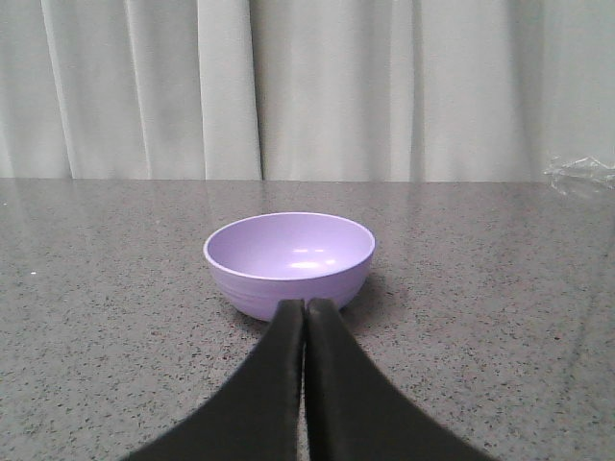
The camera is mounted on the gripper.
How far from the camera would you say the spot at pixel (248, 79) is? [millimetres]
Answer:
about 710 mm
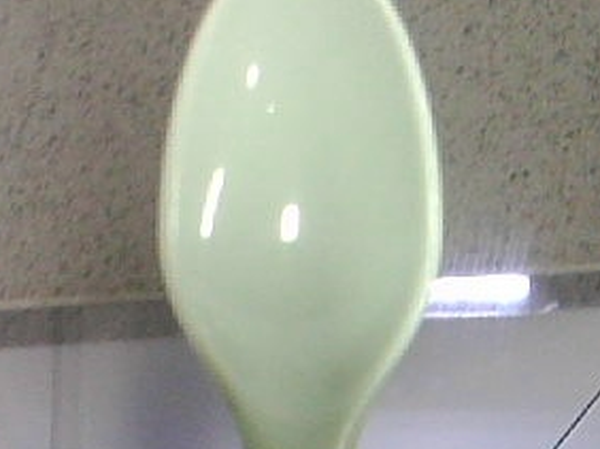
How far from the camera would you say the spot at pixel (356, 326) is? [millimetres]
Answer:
about 125 mm
